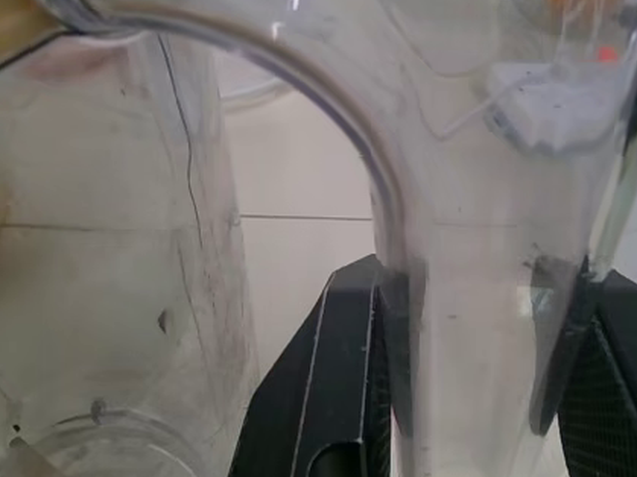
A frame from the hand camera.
the surface at (586, 432) distance from viewpoint - 69 mm.
camera depth of the surface at (409, 316) - 71 mm.
depth at the surface at (368, 413) - 61 mm.
the surface at (336, 382) observed depth - 64 mm.
the surface at (368, 413) distance from the surface at (586, 432) - 28 mm.
the surface at (409, 316) → the surface at (608, 429) length - 25 mm.
the surface at (608, 429) distance from lens - 63 mm.
the surface at (347, 404) depth value - 62 mm.
